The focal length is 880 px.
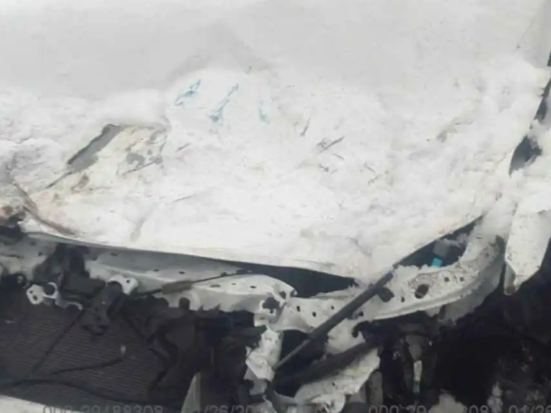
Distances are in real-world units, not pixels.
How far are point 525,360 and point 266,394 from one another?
700 millimetres

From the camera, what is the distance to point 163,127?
7.31 ft

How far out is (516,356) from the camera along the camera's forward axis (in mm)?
2074

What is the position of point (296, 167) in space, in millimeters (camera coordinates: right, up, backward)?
(51, 91, -2053)

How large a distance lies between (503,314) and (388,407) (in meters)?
0.33

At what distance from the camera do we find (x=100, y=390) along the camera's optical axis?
2.01 meters

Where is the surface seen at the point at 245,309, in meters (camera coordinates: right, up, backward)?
(-0.06, -0.20, -1.77)

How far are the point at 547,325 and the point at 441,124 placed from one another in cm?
54

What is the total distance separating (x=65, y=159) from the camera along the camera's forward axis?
2168 mm

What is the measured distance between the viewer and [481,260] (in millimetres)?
1773

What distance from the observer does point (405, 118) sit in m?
2.15

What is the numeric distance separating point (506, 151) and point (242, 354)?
75 centimetres

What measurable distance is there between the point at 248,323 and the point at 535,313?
65 centimetres

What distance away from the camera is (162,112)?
227cm

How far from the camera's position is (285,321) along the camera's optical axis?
174 cm

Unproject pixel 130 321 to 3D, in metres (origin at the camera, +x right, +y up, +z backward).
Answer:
(-0.30, -0.24, -1.91)

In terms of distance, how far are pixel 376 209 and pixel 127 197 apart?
0.56 meters

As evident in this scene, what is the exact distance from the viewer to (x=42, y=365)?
6.79 ft
